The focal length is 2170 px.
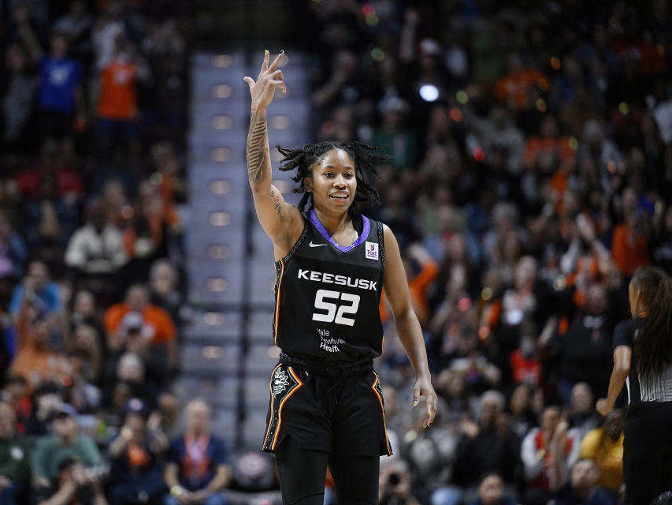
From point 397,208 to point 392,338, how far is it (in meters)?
2.58

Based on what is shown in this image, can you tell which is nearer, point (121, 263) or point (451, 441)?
point (451, 441)

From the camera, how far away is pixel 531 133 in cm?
2546

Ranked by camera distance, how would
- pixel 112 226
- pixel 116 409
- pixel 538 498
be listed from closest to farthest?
pixel 538 498 < pixel 116 409 < pixel 112 226

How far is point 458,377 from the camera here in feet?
65.6

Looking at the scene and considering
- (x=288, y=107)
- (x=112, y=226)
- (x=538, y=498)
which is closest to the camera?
(x=538, y=498)

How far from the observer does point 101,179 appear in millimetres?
26276

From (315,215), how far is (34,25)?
64.8 feet

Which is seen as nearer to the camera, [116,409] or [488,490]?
[488,490]

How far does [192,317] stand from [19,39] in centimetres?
537

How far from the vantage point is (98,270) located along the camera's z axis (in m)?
23.9

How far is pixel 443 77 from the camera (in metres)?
27.9

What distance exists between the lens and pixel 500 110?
26500 mm

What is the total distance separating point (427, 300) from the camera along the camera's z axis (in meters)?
23.0

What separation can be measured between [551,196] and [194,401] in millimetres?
4894

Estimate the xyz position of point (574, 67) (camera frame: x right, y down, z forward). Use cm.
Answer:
(243, -188, 2203)

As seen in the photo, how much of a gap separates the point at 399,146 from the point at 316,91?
9.48 feet

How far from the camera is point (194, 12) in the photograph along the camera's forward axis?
104 ft

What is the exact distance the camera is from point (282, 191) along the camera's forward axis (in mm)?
26012

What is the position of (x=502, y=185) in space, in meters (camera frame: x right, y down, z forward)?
(1.91, -0.78, 24.95)

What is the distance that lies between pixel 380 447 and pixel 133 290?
45.1 ft

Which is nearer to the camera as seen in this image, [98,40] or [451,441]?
[451,441]

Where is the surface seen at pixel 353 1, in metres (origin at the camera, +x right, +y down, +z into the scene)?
(0.24, -3.41, 29.52)
